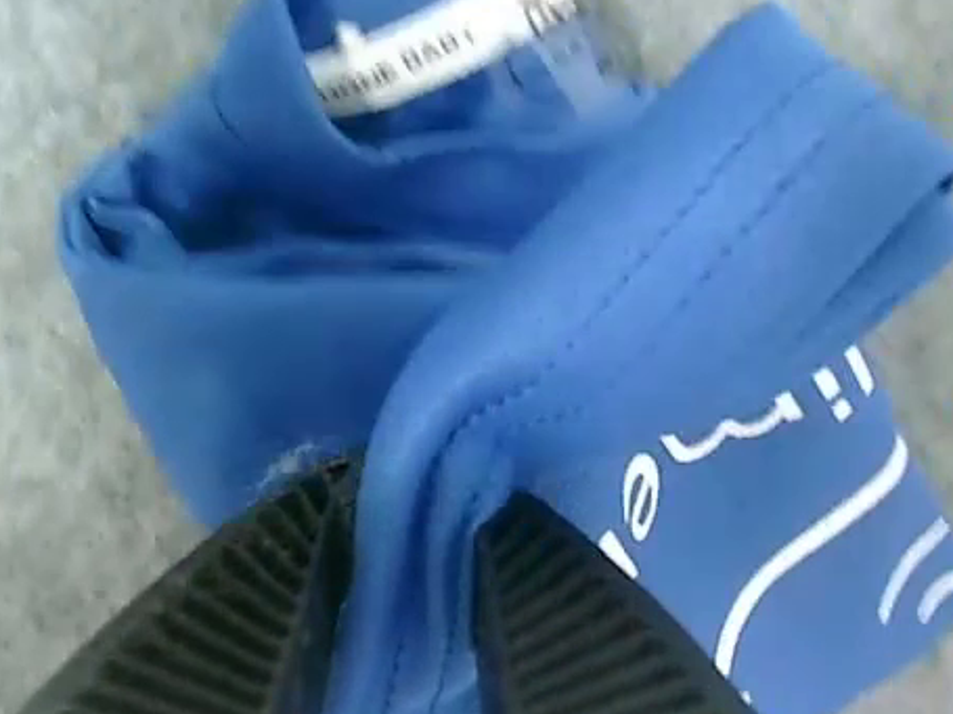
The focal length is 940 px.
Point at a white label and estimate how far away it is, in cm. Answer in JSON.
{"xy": [453, 38], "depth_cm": 14.5}
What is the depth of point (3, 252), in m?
0.18
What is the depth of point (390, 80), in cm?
14.5
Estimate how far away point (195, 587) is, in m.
0.10
